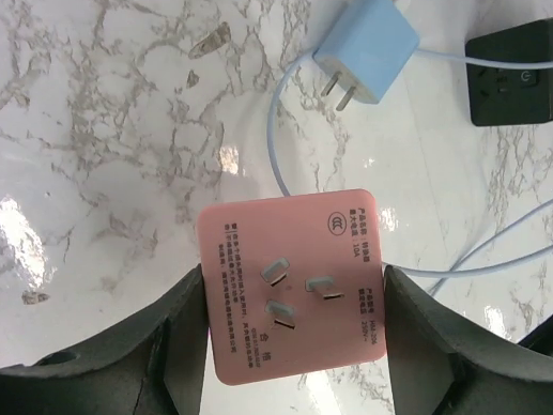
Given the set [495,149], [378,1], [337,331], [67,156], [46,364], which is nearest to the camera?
[46,364]

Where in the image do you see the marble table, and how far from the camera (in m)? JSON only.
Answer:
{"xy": [85, 127], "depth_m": 0.199}

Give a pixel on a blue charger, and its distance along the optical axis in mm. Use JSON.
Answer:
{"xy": [365, 47], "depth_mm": 215}

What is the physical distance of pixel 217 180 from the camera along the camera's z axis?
22.6cm

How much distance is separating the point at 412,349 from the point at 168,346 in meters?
0.057

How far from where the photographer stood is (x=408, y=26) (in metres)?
0.225

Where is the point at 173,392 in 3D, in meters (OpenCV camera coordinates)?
(-0.022, 0.040, 0.091)

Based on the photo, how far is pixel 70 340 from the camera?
207 millimetres

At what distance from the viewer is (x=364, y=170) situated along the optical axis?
26.2 centimetres

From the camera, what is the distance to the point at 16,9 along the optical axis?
0.603ft

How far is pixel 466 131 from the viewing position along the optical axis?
0.292m

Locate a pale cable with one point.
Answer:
[271,138]

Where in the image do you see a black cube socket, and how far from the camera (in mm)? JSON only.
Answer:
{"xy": [537, 54], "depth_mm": 237}

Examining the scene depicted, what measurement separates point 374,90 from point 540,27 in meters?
0.107

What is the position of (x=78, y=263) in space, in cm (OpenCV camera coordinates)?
(-9.4, 2.7, 20.4)

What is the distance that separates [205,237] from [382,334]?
67mm

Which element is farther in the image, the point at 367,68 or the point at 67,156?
the point at 367,68

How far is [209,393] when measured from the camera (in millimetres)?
239

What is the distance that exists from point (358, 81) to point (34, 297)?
190 mm

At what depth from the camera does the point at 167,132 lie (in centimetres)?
21.3

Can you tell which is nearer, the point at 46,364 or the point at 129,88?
the point at 46,364

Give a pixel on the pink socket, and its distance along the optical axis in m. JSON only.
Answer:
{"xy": [291, 285], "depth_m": 0.134}
